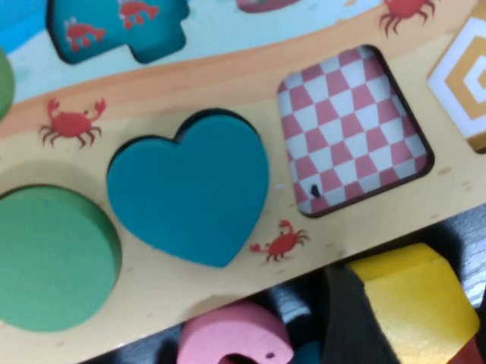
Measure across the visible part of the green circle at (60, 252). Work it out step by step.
Physical size ≈ 3.3 cm
Opposite edges: (60, 188), (60, 330)
Size in the image = 330 - 188 = 142 px
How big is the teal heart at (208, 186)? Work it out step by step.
Physical size ≈ 3.4 cm
Opposite edges: (117, 153), (263, 206)
Size in the image = √((263 - 117)² + (206 - 153)²) = 155 px
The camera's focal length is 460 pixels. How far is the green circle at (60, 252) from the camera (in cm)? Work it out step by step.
Depth = focal length × physical size / size in the image = 460 × 3.3 / 142 = 10.7 cm
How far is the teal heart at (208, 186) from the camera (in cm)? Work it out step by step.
Depth = focal length × physical size / size in the image = 460 × 3.4 / 155 = 10.1 cm
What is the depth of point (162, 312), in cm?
11.5
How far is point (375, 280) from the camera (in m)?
0.11
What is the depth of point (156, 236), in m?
0.11
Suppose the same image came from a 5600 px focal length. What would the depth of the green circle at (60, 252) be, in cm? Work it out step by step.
Depth = focal length × physical size / size in the image = 5600 × 3.3 / 142 = 130.1 cm
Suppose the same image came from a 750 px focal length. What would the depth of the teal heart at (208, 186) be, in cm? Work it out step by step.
Depth = focal length × physical size / size in the image = 750 × 3.4 / 155 = 16.5 cm
